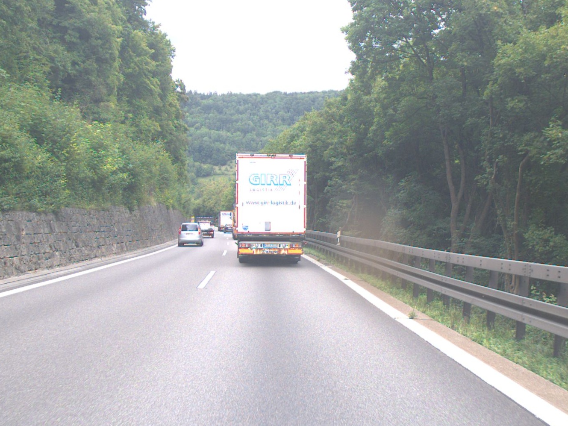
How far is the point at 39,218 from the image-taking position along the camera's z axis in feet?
71.5

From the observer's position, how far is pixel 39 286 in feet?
53.9

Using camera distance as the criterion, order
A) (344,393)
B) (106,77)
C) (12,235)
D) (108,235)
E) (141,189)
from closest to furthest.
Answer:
(344,393) → (12,235) → (108,235) → (141,189) → (106,77)

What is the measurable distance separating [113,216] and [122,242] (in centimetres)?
147

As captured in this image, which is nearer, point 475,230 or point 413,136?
point 475,230

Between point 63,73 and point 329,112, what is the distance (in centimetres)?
2111

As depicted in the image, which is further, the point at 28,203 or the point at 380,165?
the point at 380,165

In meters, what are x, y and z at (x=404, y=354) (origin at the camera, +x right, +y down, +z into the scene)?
(1.49, 1.67, 8.53)

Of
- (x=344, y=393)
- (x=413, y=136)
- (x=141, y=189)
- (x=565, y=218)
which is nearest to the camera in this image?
(x=344, y=393)

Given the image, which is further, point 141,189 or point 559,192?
point 141,189

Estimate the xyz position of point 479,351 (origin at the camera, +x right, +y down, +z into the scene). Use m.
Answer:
(2.53, 1.71, 8.86)

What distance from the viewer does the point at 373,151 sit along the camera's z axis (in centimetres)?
4552

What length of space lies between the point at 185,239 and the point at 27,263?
27.2 meters

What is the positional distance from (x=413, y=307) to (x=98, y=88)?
4758cm

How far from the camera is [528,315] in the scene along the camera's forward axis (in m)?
8.60

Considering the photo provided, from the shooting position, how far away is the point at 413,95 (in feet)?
105

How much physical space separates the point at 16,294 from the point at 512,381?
11.0 m

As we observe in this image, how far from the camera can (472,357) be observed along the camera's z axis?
328 inches

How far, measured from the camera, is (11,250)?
1855 cm

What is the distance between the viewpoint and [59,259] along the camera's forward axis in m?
22.6

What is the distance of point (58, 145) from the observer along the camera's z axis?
25176mm

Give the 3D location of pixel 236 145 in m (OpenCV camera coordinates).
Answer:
(-1.66, -2.23, 24.18)

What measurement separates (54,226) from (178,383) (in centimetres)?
1770
